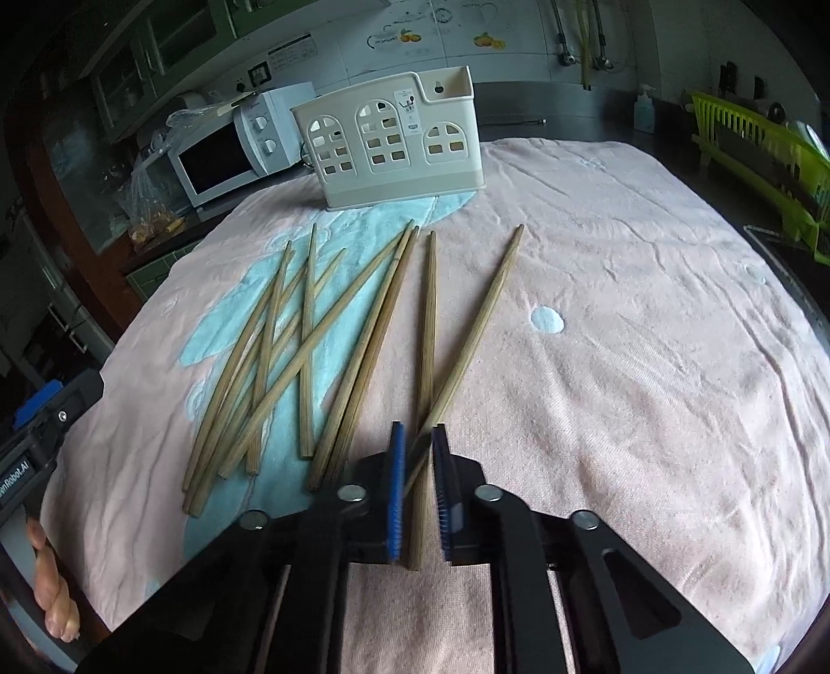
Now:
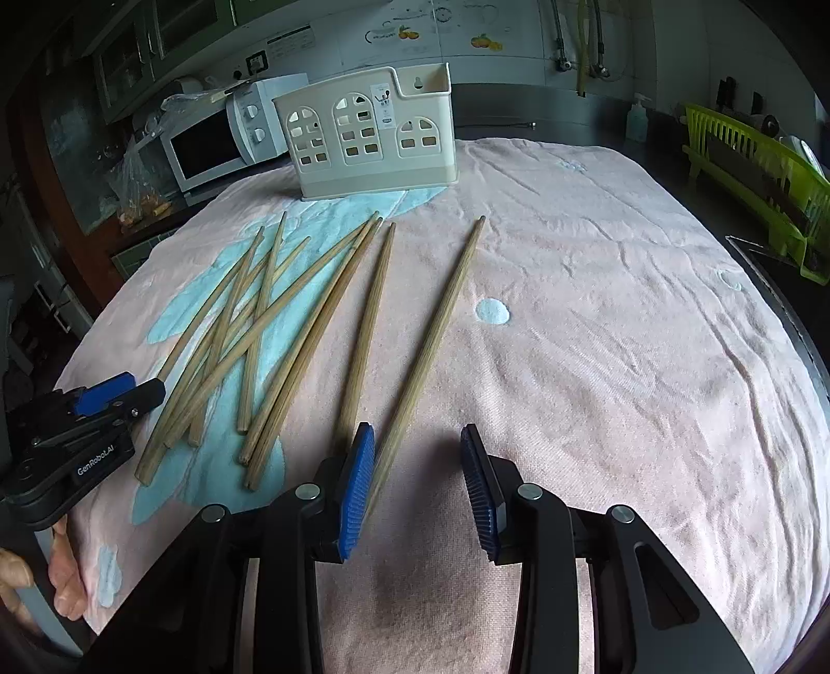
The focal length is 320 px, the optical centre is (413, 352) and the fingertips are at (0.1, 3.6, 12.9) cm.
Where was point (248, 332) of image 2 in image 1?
[298, 352]
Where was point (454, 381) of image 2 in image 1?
[523, 392]
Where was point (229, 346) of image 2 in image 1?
[276, 366]
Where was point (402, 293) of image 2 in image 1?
[455, 304]
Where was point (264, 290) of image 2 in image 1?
[307, 306]
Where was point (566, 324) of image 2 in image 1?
[617, 329]
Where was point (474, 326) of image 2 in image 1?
[533, 336]
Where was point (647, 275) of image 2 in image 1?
[682, 274]
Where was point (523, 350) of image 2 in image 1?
[583, 358]
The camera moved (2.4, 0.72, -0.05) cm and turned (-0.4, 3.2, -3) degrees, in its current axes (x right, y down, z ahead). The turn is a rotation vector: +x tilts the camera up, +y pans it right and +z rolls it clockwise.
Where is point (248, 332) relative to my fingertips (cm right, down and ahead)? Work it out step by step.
Same point in image 1: (298, 352)
Lens distortion: too large to triangulate
Estimated depth: about 18.6 cm
Right of the camera: about -10.6 cm
Down from the camera: about -1.3 cm
From the fingertips = (right, down, depth) - fingertips = (-10.6, -1.3, 18.6) - (0.1, 3.6, 12.9) = (-10.7, -4.9, 5.7) cm
Between the fingers? no
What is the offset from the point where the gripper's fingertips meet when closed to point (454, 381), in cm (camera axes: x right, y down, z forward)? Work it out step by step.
Same point in image 1: (523, 392)
Lens distortion: too large to triangulate
Estimated depth: about 14.9 cm
Right of the camera = (x - centre x) * depth / focal length = (454 - 413) * 14.9 / 320 = 1.9 cm
Down from the camera = (y - centre y) * depth / focal length = (381 - 352) * 14.9 / 320 = 1.4 cm
From the fingertips = (right, down, depth) - fingertips = (1.9, 1.4, 14.9) - (0.1, 3.6, 12.9) = (1.8, -2.2, 2.0) cm
Between the fingers? no
